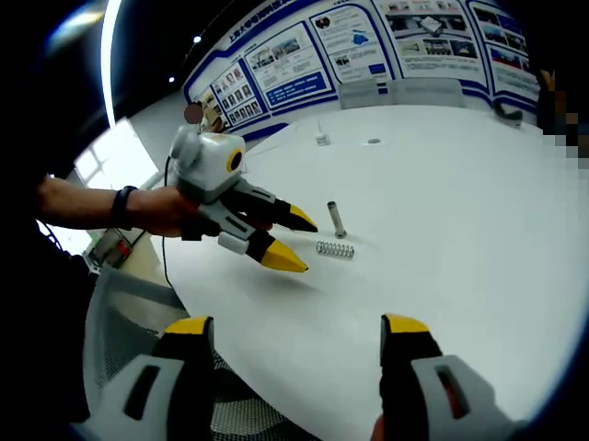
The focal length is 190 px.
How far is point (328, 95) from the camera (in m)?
1.96
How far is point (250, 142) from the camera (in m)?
3.44
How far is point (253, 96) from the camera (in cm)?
253.3
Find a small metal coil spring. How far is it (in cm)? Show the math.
Pixel: (328, 248)
Edge pixels: (315, 247), (355, 252)
Size in pixels = sqrt((355 - 315)^2 + (252 - 247)^2) = 40 px
Physical size ≈ 5.5 cm
Depth = focal length * physical size / size in pixels = 190 * 5.5 / 40 = 26.1 cm
